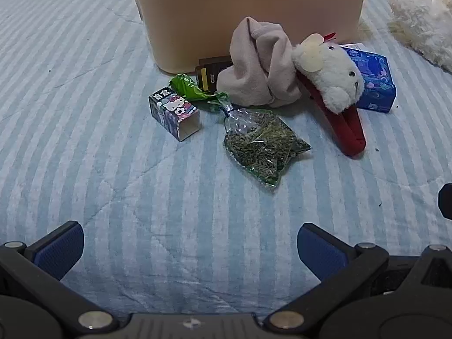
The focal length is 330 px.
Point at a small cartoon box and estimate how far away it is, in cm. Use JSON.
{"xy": [174, 117], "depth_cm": 29.2}
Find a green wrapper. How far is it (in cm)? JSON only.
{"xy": [186, 89], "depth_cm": 31.1}
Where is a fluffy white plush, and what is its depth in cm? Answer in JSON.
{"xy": [438, 14], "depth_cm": 30.6}
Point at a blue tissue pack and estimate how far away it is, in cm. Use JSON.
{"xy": [374, 77], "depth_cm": 28.4}
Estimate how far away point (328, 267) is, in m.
0.105
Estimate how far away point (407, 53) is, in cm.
37.5
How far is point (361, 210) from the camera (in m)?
0.237
